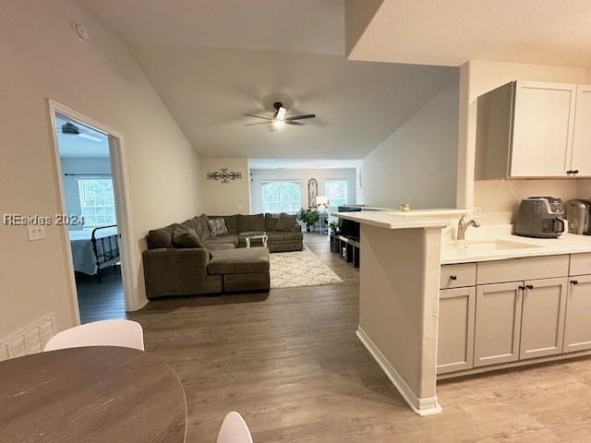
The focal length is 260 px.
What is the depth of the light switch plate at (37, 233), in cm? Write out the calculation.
Edge pixels: (27, 232), (45, 232)
Real span ≈ 12.3 cm
Span in the image = 45 − 27 = 18 px
Distance from the camera = focal length × real span ÷ span in the image = 260 × 12.3 ÷ 18 = 177.7 cm
